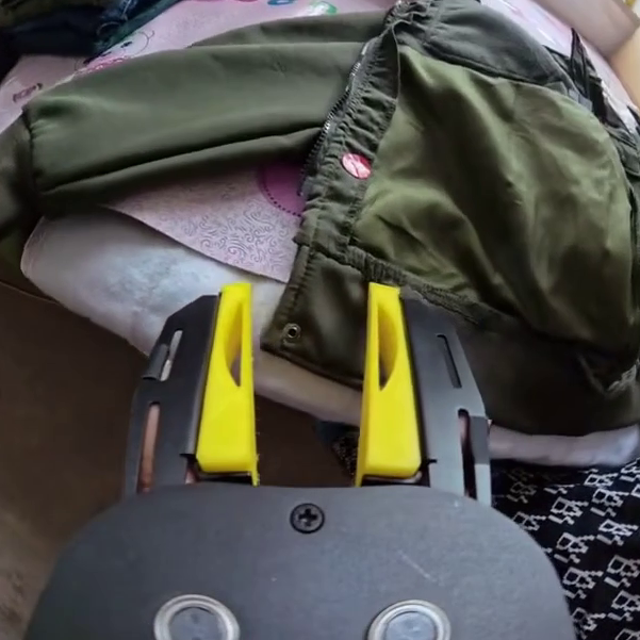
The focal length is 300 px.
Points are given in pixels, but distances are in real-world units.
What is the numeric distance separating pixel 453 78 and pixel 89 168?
1.054 feet

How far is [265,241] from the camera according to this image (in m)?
0.20

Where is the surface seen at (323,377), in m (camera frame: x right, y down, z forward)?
(0.002, 0.038, 0.199)

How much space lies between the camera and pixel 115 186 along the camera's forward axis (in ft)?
0.55

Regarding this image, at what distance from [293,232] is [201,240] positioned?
0.216 ft

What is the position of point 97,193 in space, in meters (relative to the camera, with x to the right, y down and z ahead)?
(-0.157, -0.087, 0.163)

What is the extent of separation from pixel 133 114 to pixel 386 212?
211 mm

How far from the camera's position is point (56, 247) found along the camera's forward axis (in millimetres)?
181

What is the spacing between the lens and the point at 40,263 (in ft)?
0.59

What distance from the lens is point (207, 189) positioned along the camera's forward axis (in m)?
0.20

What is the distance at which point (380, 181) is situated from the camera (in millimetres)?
209

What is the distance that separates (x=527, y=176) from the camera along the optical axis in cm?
20.2

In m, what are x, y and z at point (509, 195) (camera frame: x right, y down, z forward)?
(0.153, -0.095, 0.200)

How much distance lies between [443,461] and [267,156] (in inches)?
8.71

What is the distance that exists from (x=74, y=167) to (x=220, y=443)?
8.57 inches

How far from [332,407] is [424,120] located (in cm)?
24.8

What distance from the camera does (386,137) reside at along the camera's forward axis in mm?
214

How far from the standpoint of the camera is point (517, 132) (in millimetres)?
206
